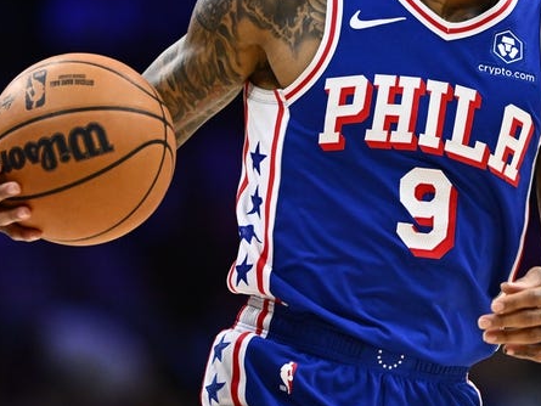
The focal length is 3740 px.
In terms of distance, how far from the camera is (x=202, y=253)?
26.5m

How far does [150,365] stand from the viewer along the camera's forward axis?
2511cm

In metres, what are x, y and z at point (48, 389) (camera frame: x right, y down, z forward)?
(-1.39, 1.17, 23.49)

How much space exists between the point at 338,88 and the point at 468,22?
1.77ft

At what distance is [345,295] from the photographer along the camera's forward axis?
9.04 m

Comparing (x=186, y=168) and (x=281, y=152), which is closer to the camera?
(x=281, y=152)

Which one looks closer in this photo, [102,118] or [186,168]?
[102,118]

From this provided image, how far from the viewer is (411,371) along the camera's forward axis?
9128 mm

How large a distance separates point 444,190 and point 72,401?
48.1 ft

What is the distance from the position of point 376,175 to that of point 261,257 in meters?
0.35

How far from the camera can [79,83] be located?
30.0 feet

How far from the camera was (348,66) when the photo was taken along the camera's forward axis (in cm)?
933

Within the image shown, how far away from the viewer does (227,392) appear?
9124mm

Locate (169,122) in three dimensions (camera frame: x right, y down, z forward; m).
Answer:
(-0.25, -0.20, 9.45)

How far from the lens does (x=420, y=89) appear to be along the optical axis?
9325mm

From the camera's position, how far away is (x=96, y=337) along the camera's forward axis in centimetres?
2486

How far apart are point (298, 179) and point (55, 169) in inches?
26.3

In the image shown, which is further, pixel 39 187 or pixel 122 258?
pixel 122 258

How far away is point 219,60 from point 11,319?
602 inches

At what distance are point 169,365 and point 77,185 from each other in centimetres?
1646

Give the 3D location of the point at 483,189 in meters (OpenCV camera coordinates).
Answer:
(0.53, -0.03, 9.39)
